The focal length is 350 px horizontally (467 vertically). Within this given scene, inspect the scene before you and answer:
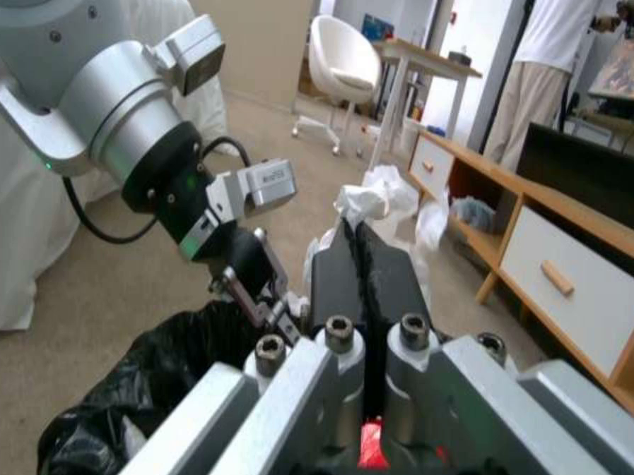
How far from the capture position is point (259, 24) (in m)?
3.33

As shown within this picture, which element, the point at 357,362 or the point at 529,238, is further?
the point at 529,238

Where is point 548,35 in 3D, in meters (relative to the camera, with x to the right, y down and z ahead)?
(1.287, -0.842, 1.883)

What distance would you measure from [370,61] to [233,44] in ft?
4.52

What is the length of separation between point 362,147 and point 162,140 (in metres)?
3.00

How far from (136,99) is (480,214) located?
5.072 ft

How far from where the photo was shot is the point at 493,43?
3.31 meters

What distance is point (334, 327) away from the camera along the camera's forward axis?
0.09 metres

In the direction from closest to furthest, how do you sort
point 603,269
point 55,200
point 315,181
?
point 55,200 < point 603,269 < point 315,181

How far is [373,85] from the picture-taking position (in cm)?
269.7

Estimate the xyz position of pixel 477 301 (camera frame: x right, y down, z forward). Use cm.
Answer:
(64.7, 19.3, 136.9)

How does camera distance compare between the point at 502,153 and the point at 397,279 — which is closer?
the point at 397,279

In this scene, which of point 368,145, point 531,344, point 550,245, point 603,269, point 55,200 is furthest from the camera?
point 368,145

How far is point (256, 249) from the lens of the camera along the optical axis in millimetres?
249

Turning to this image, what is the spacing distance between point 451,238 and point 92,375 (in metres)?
1.74

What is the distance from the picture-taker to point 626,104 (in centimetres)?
221.1

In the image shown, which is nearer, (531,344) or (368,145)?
(531,344)

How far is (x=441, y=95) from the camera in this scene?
429.3 cm

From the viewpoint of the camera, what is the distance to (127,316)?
744mm

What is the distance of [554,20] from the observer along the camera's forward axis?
185.3 cm

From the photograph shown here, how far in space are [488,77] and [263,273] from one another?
3743 mm

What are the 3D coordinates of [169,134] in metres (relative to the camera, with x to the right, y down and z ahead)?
(-0.105, -0.055, 0.246)

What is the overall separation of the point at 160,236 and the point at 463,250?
1.47m
